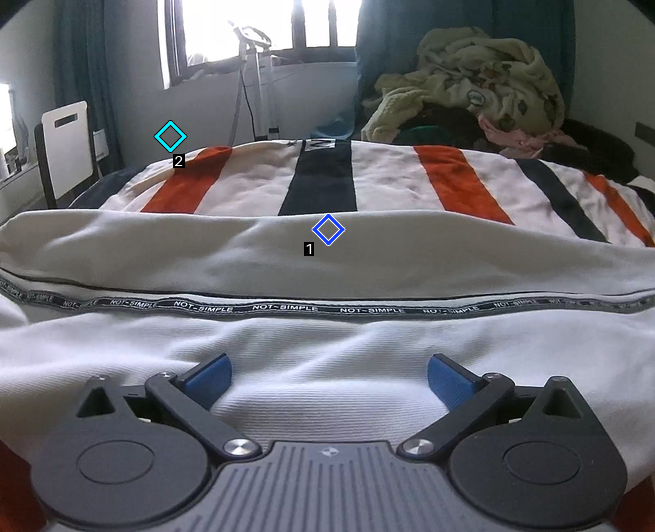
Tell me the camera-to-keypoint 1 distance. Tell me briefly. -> That's 242 millimetres.
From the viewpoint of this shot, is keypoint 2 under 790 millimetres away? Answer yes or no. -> No.
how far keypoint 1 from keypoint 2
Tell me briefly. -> It comes to 1656 millimetres.
